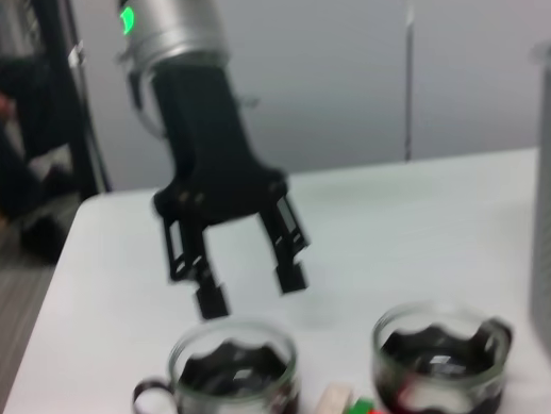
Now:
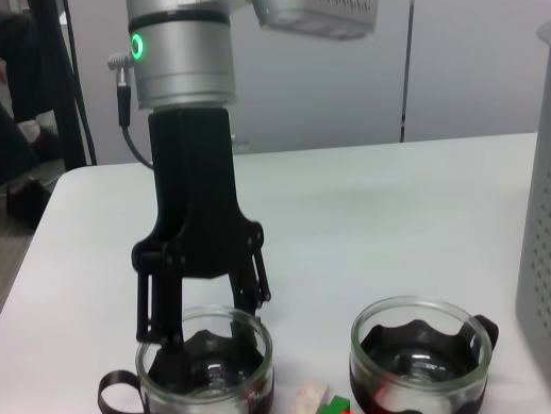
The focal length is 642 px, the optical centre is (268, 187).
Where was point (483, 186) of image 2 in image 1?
[491, 200]
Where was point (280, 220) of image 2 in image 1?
hidden
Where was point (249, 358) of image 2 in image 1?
[274, 365]
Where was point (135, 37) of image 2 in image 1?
moved
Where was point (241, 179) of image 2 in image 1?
hidden
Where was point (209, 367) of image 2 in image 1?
[235, 375]
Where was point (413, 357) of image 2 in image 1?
[433, 359]
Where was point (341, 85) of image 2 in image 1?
[349, 109]
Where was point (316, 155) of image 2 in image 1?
[328, 176]
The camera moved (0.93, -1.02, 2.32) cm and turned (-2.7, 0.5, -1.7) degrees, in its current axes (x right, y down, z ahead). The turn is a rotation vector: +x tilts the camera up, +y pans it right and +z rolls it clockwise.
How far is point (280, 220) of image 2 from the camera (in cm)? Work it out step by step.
Same point in image 1: hidden, so can't triangulate
Depth by eye ~ 56.8 cm
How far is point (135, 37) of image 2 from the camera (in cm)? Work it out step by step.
Same point in image 1: it moved, so can't triangulate
Depth by eye ~ 33.9 cm
